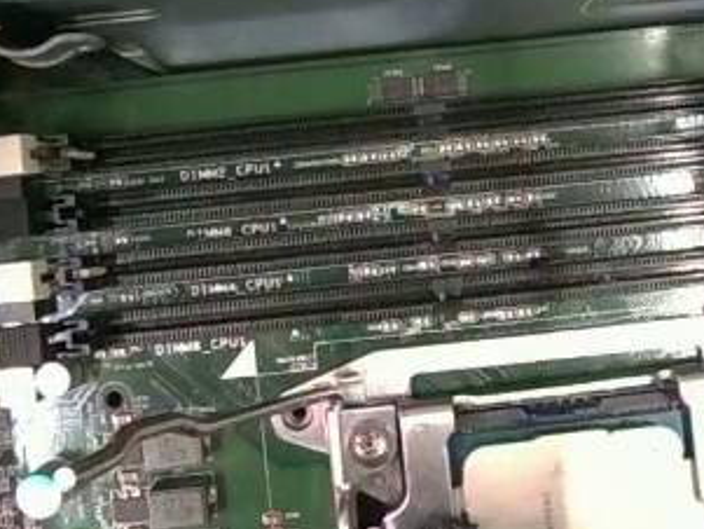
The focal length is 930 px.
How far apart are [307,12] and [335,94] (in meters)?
0.021

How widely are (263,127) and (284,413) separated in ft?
0.168

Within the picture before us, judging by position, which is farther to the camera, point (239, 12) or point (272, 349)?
point (272, 349)

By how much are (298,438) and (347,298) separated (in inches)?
1.05

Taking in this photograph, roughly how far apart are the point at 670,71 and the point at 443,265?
0.054 m

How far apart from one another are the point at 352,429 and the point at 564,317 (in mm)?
43

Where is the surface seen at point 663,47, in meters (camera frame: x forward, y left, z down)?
(0.165, -0.056, -0.039)

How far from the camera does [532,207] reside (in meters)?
0.166

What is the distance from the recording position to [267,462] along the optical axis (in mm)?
169

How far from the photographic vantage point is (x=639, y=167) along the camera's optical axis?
0.166 metres

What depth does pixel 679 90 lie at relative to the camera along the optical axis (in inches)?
6.49

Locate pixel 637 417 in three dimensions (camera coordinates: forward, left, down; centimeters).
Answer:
(16.3, -5.0, 2.7)

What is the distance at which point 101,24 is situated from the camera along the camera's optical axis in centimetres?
14.6

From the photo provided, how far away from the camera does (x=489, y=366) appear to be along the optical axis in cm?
16.7

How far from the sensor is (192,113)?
0.166 m

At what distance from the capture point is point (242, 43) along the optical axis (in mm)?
162

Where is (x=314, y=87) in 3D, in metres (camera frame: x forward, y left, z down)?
(0.166, 0.007, -0.032)

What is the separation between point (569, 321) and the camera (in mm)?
167

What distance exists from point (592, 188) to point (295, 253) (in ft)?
0.179

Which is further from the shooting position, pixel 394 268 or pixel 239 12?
pixel 394 268
